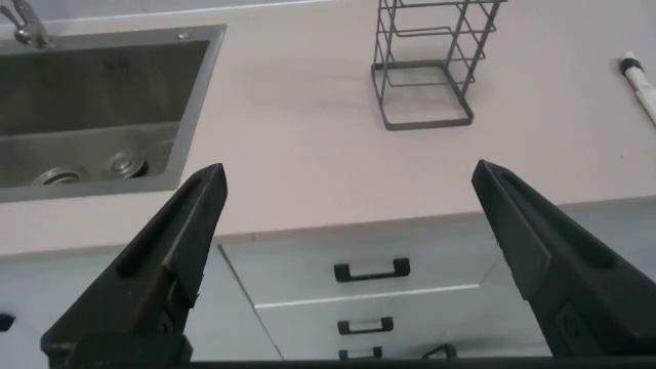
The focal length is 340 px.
The point at (104, 234) and the point at (271, 345) differ in depth, and the closer of them is the point at (104, 234).
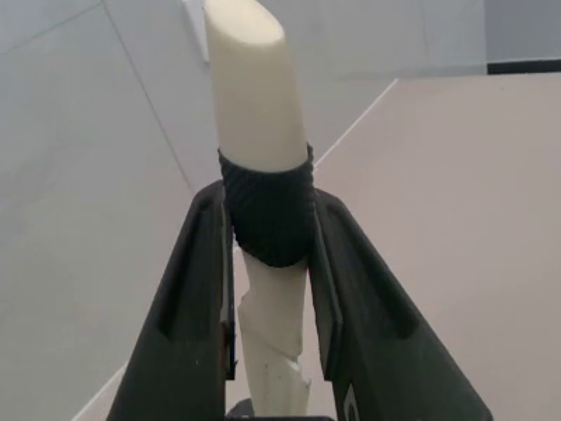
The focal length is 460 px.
The point at (254, 230) and the point at (415, 279) differ in depth, and the closer of them is the point at (254, 230).
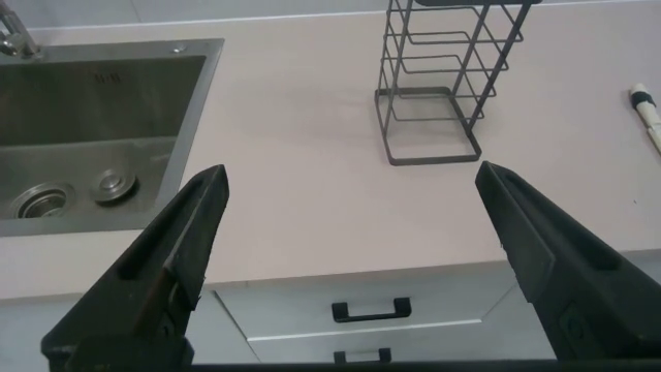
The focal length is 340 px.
The rack at (439, 76) and the point at (58, 175) differ in depth, and the closer of them is the rack at (439, 76).
